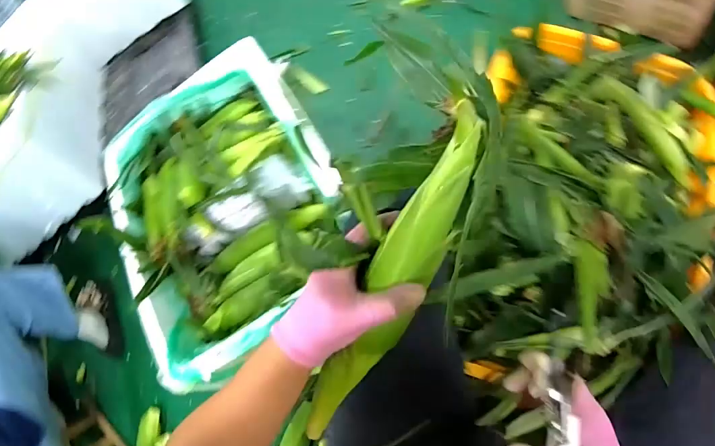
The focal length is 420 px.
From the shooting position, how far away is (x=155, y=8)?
54.67 inches

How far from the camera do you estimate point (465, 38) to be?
3.437ft

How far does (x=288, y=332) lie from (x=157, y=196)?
648 mm

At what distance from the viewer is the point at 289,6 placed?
4.389ft

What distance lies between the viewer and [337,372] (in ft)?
1.276

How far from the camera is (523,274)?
1.699ft

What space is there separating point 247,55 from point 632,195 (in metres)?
0.773

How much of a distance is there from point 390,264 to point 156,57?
126.9 centimetres

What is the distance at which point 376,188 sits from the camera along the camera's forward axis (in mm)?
367

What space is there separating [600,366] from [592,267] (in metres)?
0.149

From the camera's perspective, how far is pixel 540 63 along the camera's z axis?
0.644m

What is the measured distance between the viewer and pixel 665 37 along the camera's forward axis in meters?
0.780

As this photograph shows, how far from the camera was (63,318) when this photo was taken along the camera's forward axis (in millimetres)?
874

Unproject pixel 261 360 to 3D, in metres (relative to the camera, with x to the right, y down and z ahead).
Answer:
(-0.084, 0.124, 0.349)

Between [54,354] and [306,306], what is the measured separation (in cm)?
132.1

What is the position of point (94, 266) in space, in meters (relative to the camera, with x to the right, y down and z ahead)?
(-0.922, 0.185, 1.245)

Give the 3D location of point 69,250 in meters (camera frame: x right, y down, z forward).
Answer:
(-1.092, 0.145, 1.300)

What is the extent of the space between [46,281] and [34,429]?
0.390 meters
